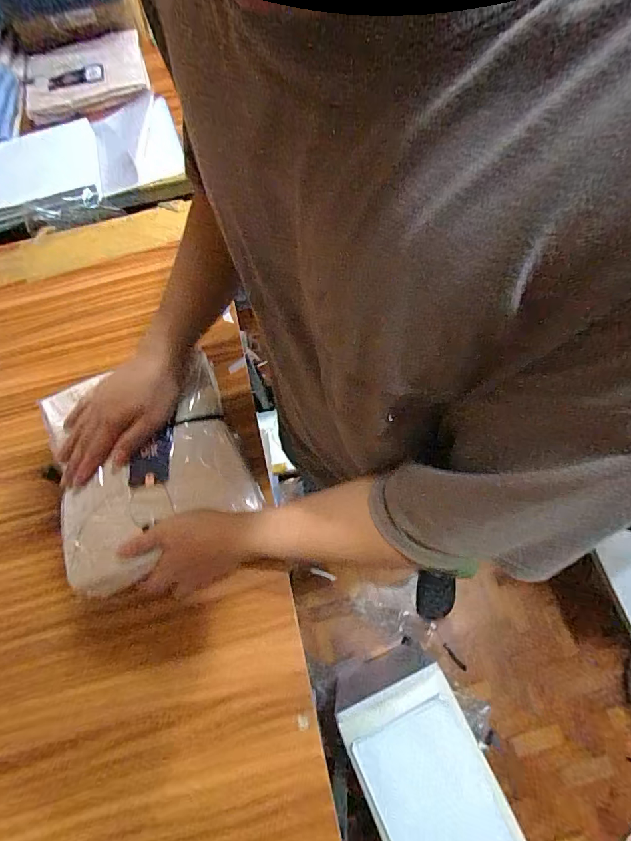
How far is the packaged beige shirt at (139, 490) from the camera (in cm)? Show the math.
Edges: (65, 574), (263, 496)
Physical size ≈ 25.9 cm
Size in the image = √((263 − 65)² + (574 − 496)²) = 213 px
Focal length ≈ 400 px
Depth = focal length × physical size / size in the image = 400 × 25.9 / 213 = 48.6 cm
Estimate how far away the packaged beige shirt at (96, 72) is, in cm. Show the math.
Edges: (25, 95), (145, 61)
Physical size ≈ 27.1 cm
Size in the image = √((145 − 25)² + (95 − 61)²) = 125 px
Depth = focal length × physical size / size in the image = 400 × 27.1 / 125 = 86.7 cm
